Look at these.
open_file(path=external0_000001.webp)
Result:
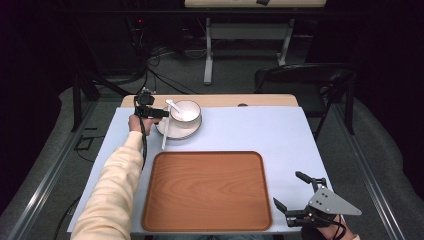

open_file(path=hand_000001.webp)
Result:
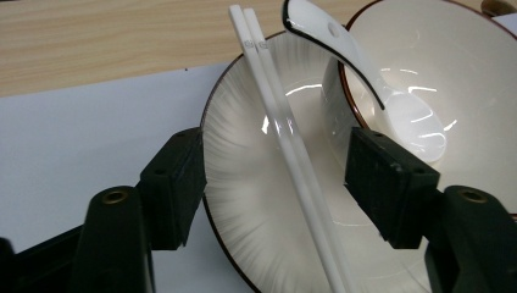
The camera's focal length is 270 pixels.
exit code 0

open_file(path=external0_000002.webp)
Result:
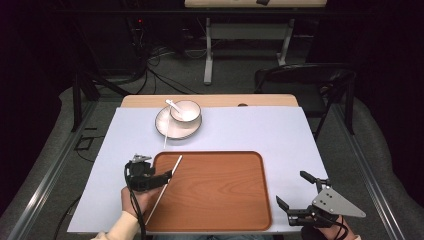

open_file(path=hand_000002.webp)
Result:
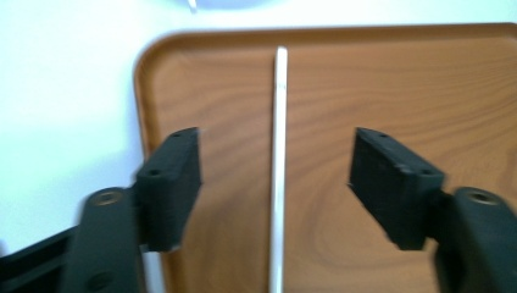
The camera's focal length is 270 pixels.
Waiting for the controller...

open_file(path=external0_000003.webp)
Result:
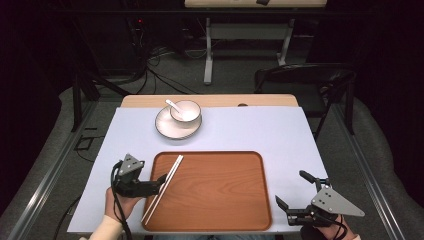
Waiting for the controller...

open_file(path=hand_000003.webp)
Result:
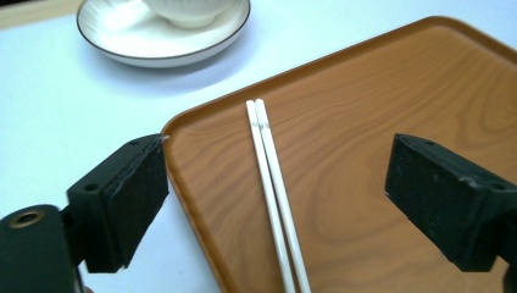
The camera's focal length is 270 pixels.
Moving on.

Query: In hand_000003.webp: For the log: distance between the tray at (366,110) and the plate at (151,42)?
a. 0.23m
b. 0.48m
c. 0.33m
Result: a.
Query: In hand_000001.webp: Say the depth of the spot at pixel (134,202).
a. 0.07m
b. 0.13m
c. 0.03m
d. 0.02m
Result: a.
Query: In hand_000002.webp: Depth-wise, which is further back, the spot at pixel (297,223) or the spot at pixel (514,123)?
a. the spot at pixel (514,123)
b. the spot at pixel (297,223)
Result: a.
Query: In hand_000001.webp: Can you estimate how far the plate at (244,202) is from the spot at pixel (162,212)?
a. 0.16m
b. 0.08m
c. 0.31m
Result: b.
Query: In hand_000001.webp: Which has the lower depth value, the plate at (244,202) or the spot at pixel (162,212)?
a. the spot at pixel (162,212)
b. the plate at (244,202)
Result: a.
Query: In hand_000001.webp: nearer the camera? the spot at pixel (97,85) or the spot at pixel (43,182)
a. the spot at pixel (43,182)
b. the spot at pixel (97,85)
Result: a.
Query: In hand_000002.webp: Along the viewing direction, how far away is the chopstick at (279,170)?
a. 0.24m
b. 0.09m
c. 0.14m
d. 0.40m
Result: c.
